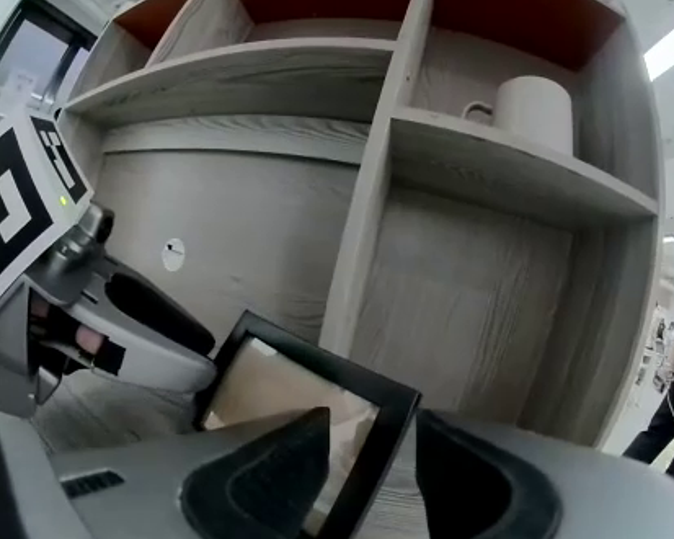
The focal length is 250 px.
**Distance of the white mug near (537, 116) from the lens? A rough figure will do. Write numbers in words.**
Sixteen centimetres.

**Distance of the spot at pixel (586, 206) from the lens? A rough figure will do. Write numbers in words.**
Sixteen centimetres.

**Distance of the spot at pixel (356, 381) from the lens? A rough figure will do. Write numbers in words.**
Thirteen centimetres.

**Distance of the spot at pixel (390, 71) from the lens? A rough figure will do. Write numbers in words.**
Sixteen centimetres.

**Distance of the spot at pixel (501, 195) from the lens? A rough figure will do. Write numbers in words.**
Twenty-two centimetres.

